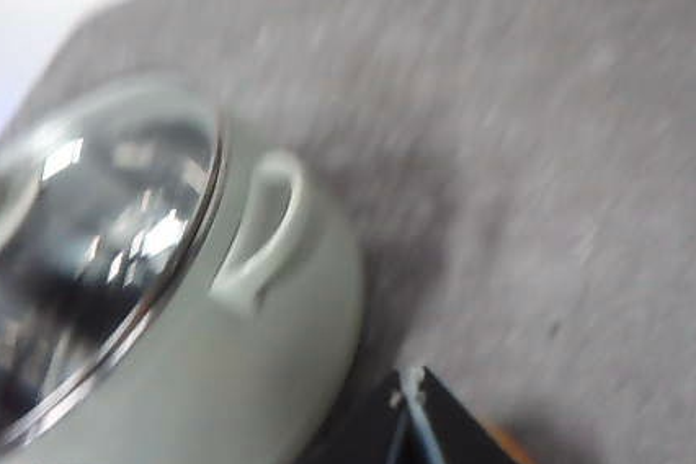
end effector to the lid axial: 28.0 centimetres
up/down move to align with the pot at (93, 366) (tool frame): down by 7.6 centimetres
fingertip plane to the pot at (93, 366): 13.7 centimetres
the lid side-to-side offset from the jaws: left by 20.0 centimetres
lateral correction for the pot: left
